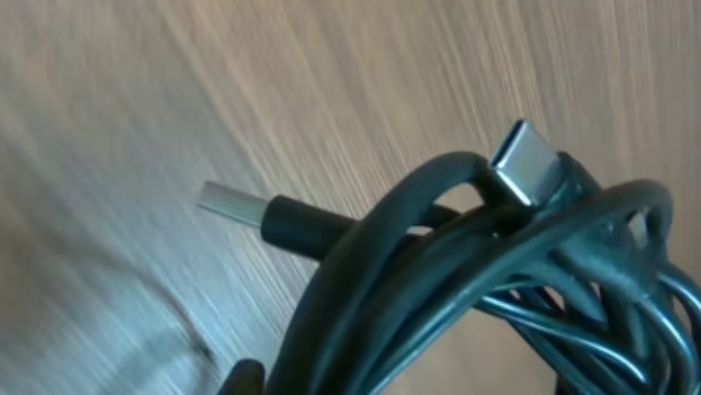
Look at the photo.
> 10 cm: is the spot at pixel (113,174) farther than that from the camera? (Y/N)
Y
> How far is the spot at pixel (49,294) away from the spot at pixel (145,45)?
9.6 cm
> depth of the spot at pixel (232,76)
23.2 cm
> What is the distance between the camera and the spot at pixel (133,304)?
24.3 cm
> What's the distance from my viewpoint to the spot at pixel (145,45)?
20.8 cm
